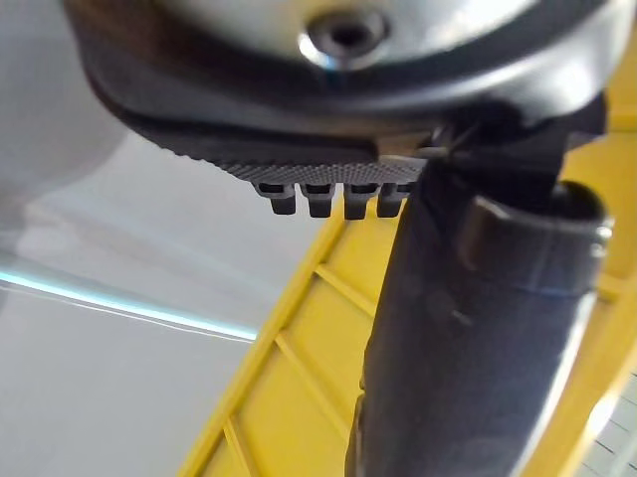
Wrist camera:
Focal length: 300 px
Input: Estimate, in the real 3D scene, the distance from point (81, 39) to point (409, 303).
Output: Approx. 3.0 inches.
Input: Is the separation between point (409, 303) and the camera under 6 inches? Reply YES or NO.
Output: YES.
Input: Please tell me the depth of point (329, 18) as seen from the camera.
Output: Approx. 1.8 inches.
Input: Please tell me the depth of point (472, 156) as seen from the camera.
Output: Approx. 2.1 inches.
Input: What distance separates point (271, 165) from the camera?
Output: Approx. 2.6 inches.
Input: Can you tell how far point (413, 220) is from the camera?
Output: Approx. 2.5 inches.
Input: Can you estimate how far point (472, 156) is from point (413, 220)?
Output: Approx. 0.7 inches.
